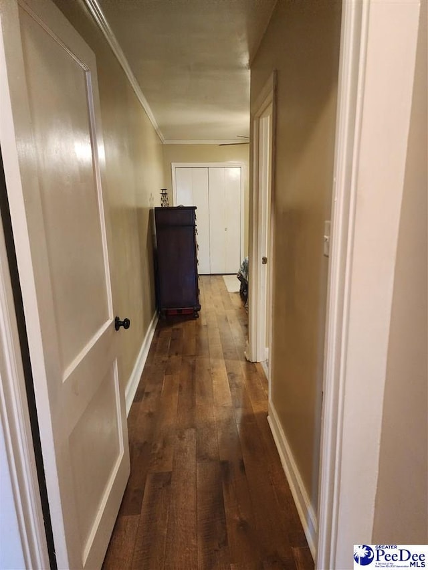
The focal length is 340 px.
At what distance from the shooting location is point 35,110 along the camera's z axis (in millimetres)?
869

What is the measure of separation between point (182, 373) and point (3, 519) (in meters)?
2.06

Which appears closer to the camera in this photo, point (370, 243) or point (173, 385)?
point (370, 243)

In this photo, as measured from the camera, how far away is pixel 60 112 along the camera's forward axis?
101 cm

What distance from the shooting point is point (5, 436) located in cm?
80

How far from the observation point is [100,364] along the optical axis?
1.31 m

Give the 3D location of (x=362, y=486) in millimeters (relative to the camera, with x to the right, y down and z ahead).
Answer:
(406, 552, 918)

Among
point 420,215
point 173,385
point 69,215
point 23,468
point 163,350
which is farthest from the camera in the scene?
point 163,350

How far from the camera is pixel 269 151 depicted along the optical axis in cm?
260

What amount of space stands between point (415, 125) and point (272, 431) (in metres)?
1.85

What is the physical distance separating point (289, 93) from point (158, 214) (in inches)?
104

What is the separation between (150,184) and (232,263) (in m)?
3.02

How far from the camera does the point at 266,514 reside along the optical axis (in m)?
1.52

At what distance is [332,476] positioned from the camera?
0.95 m

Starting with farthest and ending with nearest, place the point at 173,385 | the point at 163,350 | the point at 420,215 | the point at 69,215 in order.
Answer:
the point at 163,350
the point at 173,385
the point at 69,215
the point at 420,215

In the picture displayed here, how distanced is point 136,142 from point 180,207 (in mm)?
972

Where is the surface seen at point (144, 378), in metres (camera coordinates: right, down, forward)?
(-0.58, 0.78, 2.80)

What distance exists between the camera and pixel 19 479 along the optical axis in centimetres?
84

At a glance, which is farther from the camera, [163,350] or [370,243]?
[163,350]

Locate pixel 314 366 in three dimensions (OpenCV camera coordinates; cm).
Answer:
(40, 33, 134)

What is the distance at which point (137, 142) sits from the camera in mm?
3279

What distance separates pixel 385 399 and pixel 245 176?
20.1 ft

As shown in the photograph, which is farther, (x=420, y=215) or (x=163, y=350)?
(x=163, y=350)
